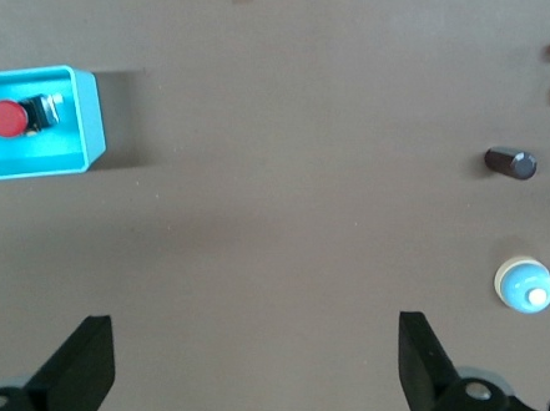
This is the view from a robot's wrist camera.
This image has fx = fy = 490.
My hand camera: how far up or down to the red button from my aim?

Up by 2.3 inches.

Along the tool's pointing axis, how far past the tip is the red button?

Approximately 12.4 inches.

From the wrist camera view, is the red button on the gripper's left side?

Yep.

